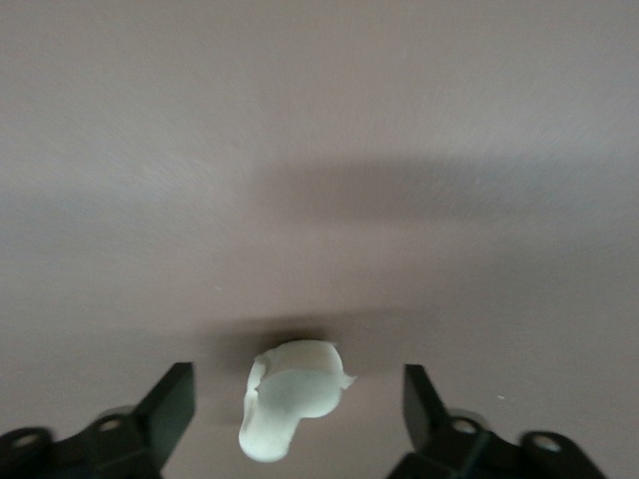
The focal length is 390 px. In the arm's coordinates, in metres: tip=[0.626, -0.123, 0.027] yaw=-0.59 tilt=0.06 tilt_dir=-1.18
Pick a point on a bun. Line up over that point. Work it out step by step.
Bun: at (295, 400)
Going straight down, the gripper lands at: (298, 387)
Offset right in the image ≈ -0.001 m
Offset up in the image ≈ -0.006 m
Image right, in the arm's axes = (cos(yaw), sin(yaw)) = (cos(-0.59), sin(-0.59)) = (0.831, -0.556)
Image up, in the arm's axes = (-sin(yaw), cos(yaw)) = (0.556, 0.831)
Move = offset right · image right + offset up · image up = -0.001 · (0.831, -0.556) + (-0.006) · (0.556, 0.831) = (-0.004, -0.004) m
Goal = tip + move = (0.626, -0.123) + (-0.004, -0.004) = (0.622, -0.127) m
Length of the move = √((-0.004)² + (-0.004)²) = 0.006 m
Lined up to begin with (within 0.02 m)? 0.006 < 0.02, so yes
